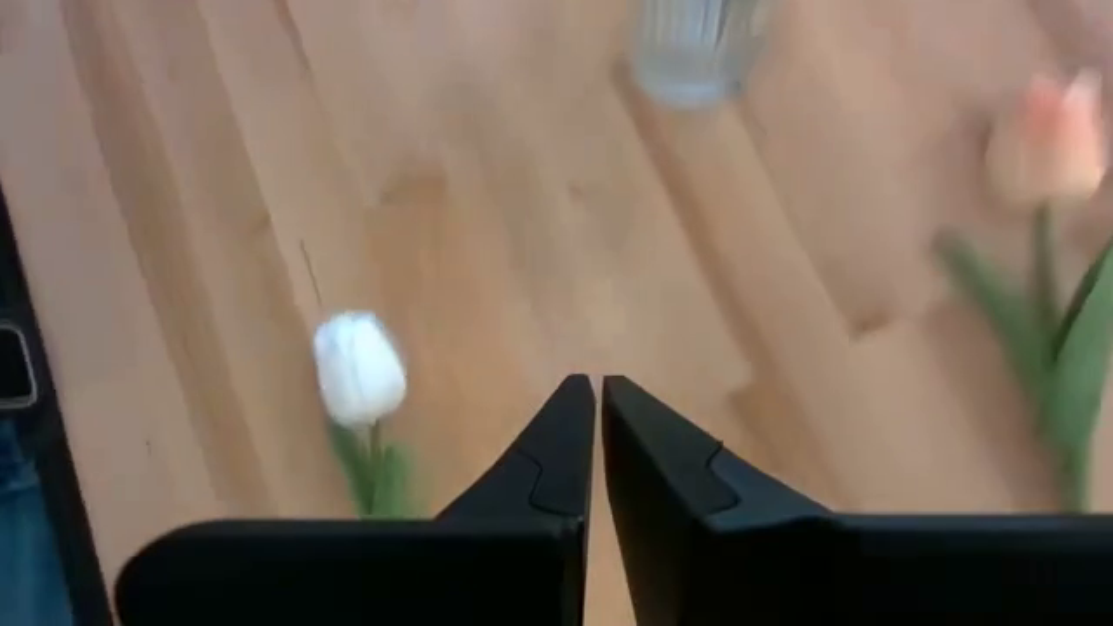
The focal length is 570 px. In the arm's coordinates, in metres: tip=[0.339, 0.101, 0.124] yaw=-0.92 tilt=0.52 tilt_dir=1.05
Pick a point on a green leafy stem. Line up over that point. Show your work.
Green leafy stem: at (1056, 341)
Going straight down, the gripper lands at: (646, 385)
Offset right in the image: about 0.153 m
Offset up in the image: about 0.016 m
Image right, in the arm's axes = (cos(yaw), sin(yaw)) = (cos(-0.92), sin(-0.92)) = (0.606, -0.796)
Image up, in the arm's axes = (-sin(yaw), cos(yaw)) = (0.796, 0.606)
Move = offset right * image right + offset up * image up = 0.153 * (0.606, -0.796) + 0.016 * (0.796, 0.606) = (0.105, -0.112) m
Goal = tip + move = (0.339, 0.101) + (0.105, -0.112) = (0.444, -0.011) m
Length of the move = sqrt(0.105^2 + (-0.112)^2) = 0.154 m
Lined up before moving (within 0.02 m)? 0.154 >= 0.02, so no
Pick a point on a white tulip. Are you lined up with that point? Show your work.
White tulip: at (360, 371)
Going straight down, the gripper lands at: (646, 385)
Offset right in the image: about -0.113 m
Offset up in the image: about 0.005 m
Image right, in the arm's axes = (cos(yaw), sin(yaw)) = (cos(-0.92), sin(-0.92)) = (0.606, -0.796)
Image up, in the arm's axes = (-sin(yaw), cos(yaw)) = (0.796, 0.606)
Move = offset right * image right + offset up * image up = -0.113 * (0.606, -0.796) + 0.005 * (0.796, 0.606) = (-0.064, 0.093) m
Goal = tip + move = (0.339, 0.101) + (-0.064, 0.093) = (0.275, 0.194) m
Length of the move = sqrt((-0.064)^2 + 0.093^2) = 0.113 m
Lined up (within 0.02 m)? 0.113 >= 0.02, so no
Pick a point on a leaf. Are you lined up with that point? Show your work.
Leaf: at (1014, 320)
Going straight down, the gripper lands at: (646, 385)
Offset right in the image: about 0.141 m
Offset up in the image: about 0.025 m
Image right, in the arm's axes = (cos(yaw), sin(yaw)) = (cos(-0.92), sin(-0.92)) = (0.606, -0.796)
Image up, in the arm's axes = (-sin(yaw), cos(yaw)) = (0.796, 0.606)
Move = offset right * image right + offset up * image up = 0.141 * (0.606, -0.796) + 0.025 * (0.796, 0.606) = (0.105, -0.097) m
Goal = tip + move = (0.339, 0.101) + (0.105, -0.097) = (0.444, 0.004) m
Length of the move = sqrt(0.105^2 + (-0.097)^2) = 0.143 m
Lined up (within 0.02 m)? 0.143 >= 0.02, so no
